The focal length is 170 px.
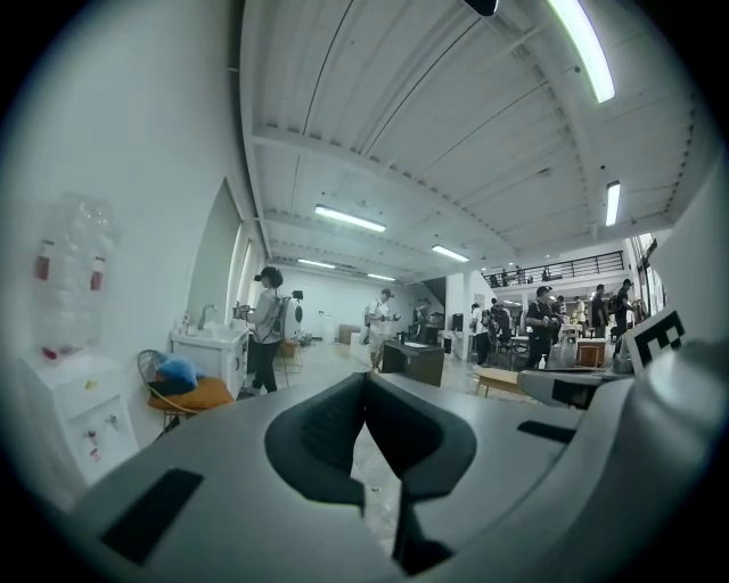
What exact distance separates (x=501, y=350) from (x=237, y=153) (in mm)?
6669

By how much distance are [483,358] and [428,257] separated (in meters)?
3.181

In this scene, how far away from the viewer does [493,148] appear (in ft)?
4.268

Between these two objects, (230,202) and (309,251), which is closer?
(230,202)

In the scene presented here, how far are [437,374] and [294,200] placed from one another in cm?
359.6

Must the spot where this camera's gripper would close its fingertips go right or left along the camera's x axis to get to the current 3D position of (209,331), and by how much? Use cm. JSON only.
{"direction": "left", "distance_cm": 146.9}

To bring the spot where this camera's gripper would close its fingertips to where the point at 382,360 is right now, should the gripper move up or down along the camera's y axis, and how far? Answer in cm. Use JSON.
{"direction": "down", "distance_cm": 111.8}

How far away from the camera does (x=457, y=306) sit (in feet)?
17.959

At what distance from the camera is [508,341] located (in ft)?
12.270

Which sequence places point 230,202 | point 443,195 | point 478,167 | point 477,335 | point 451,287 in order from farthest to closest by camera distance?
point 451,287, point 477,335, point 443,195, point 230,202, point 478,167

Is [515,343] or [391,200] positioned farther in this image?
[515,343]

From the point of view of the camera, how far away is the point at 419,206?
106.13 inches

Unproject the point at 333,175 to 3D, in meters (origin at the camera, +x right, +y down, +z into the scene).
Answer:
(-0.396, -1.575, 2.142)

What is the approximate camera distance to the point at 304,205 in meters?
2.903

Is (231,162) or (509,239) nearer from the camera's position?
(231,162)

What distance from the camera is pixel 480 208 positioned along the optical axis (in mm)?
2454

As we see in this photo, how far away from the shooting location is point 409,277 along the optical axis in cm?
576.3

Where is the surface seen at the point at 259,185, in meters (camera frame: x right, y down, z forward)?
(-1.510, -1.534, 2.105)

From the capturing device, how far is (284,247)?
4.758m

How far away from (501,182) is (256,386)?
4235 millimetres

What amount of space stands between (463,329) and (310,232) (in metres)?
5.124

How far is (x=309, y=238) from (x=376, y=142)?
10.547 ft

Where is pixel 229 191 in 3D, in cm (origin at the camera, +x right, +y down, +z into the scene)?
(-174.1, -128.1, 177.1)

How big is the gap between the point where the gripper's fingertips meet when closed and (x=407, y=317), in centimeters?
592.6

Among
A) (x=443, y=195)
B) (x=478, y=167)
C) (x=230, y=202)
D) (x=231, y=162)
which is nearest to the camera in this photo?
(x=231, y=162)

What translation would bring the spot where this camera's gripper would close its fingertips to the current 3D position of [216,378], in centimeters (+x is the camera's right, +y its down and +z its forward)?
(-106.5, 60.6, 84.9)

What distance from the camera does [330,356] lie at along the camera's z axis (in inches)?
165.12
